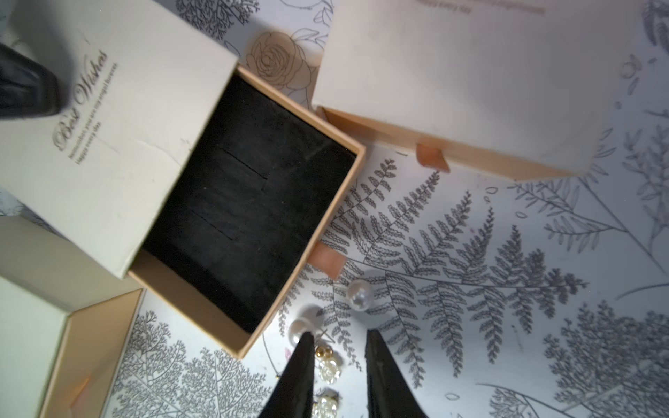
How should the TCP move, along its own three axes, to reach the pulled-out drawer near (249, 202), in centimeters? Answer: Left 3.8 cm; up 4.6 cm; forward 2.8 cm.
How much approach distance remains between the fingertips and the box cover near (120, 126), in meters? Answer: Roughly 0.031 m.
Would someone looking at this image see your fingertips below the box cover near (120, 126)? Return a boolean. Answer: True.
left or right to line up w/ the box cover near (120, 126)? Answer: Left.
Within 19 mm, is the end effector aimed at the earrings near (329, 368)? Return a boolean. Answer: False
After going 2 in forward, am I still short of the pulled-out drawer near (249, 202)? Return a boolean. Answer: False
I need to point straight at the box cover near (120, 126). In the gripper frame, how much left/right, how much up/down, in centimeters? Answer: Left 8.5 cm; up 7.5 cm.
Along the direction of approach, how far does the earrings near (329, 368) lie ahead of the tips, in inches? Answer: Roughly 0.4 in.
